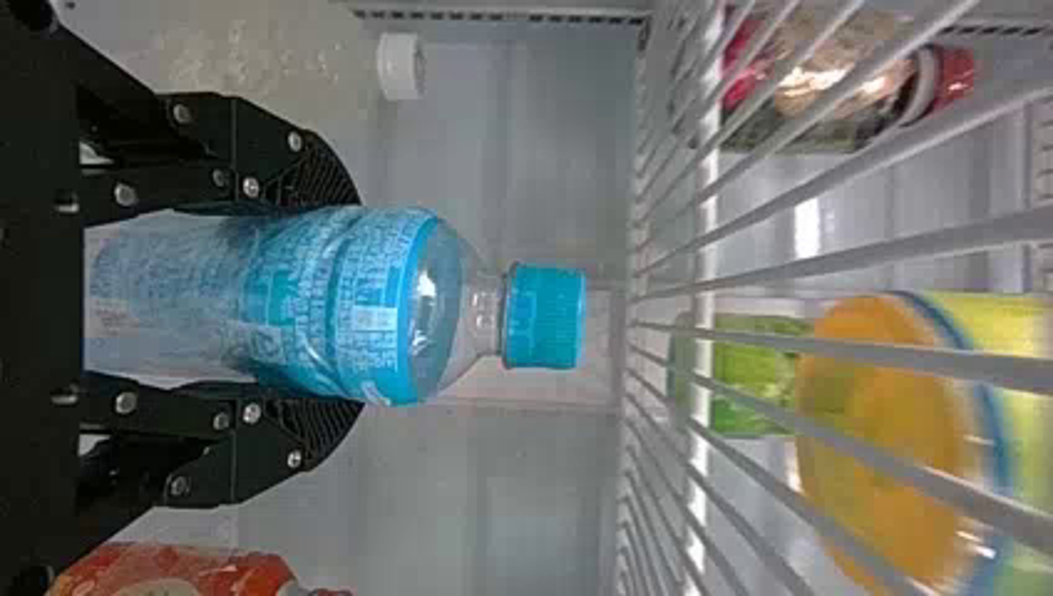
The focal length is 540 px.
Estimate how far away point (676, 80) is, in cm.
26.4
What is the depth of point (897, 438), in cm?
9.3
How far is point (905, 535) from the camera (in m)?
0.09
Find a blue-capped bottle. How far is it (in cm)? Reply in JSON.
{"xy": [338, 301], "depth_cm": 13.9}
